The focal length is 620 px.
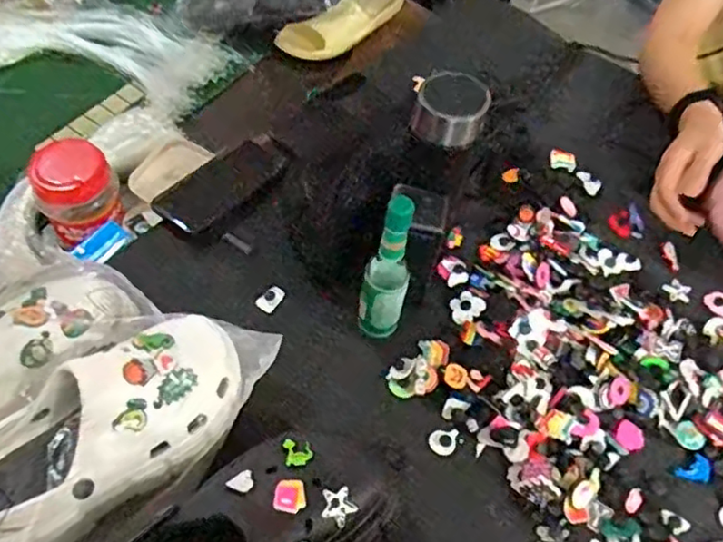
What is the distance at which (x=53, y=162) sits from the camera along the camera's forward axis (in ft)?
2.211

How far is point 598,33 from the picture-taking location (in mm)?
2388

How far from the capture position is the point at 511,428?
574mm

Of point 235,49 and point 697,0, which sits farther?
point 235,49

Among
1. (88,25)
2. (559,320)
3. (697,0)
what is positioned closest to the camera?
(559,320)

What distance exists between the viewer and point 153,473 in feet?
1.600

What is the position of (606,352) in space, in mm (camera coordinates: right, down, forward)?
(234, 80, 615)

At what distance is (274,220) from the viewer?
0.699 metres

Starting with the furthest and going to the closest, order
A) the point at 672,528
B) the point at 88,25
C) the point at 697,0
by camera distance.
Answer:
the point at 88,25 → the point at 697,0 → the point at 672,528

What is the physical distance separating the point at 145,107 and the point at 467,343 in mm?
588

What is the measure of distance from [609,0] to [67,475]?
2437 millimetres

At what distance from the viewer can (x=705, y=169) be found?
0.688 m

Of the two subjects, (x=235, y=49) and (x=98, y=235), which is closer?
(x=98, y=235)

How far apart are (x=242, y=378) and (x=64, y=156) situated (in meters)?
0.345

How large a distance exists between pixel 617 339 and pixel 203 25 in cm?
81.4

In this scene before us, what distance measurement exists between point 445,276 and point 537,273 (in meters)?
0.093

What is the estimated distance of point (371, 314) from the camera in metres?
0.580

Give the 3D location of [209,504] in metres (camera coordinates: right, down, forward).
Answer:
(-0.114, 0.175, 0.449)

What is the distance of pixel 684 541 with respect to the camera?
1.750 feet

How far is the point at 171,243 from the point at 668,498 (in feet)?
1.780

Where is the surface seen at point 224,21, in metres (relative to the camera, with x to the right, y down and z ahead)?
(-0.230, -0.415, 1.040)

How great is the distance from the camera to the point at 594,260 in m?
0.694

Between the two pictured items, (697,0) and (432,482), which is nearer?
(432,482)
